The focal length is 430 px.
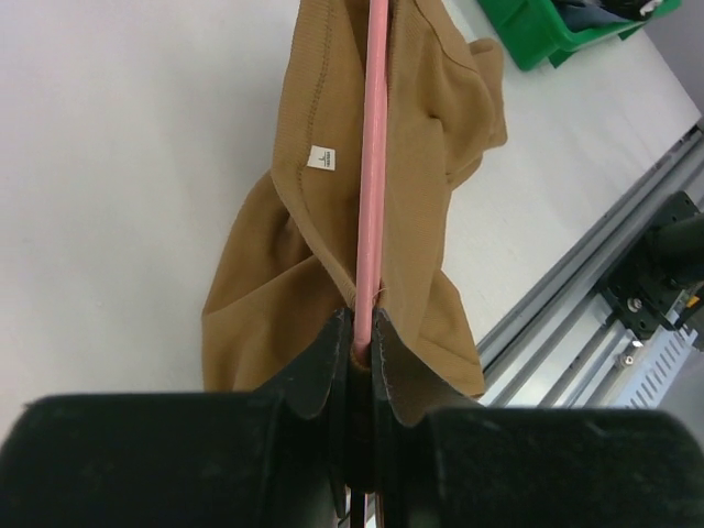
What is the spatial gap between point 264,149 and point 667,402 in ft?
1.360

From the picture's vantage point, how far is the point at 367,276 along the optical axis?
0.127 meters

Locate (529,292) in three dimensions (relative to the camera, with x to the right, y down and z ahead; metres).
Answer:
(0.146, 0.023, 0.363)

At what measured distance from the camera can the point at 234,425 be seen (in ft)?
0.107

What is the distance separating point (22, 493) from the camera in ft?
0.098

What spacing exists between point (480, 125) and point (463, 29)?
0.180 metres

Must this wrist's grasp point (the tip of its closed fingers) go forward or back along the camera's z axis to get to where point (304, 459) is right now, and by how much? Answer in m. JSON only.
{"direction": "back", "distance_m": 0.104}

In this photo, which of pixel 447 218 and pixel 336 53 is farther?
pixel 447 218

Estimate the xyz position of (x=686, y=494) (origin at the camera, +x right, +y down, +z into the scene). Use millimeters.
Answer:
(23, 16, 29)

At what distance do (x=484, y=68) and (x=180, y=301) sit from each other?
11.90 inches

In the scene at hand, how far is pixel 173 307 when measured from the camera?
247 mm

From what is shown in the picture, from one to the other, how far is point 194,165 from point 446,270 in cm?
19.4

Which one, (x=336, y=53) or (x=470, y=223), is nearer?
(x=336, y=53)

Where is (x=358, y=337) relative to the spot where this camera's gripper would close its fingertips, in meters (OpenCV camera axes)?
(-0.001, 0.001, -0.030)

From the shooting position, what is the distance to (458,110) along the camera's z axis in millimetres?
281

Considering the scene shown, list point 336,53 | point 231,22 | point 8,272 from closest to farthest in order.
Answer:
1. point 336,53
2. point 8,272
3. point 231,22

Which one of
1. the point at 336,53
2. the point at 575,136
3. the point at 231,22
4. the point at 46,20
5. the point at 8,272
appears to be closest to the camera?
the point at 336,53

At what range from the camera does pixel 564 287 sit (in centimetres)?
38.3

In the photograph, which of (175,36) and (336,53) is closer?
(336,53)

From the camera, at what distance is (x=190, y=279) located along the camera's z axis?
25.5cm

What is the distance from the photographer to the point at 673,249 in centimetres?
40.1

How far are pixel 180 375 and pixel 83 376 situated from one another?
1.88 inches

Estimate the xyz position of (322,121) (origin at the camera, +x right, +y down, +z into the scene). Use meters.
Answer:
(-0.016, -0.064, 0.192)

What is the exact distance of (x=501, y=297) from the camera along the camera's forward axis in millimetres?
348

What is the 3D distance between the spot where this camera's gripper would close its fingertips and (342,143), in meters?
0.090

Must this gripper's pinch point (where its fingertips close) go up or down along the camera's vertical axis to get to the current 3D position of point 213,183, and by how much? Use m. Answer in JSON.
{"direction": "up", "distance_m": 0.072}

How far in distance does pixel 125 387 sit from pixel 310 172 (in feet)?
0.501
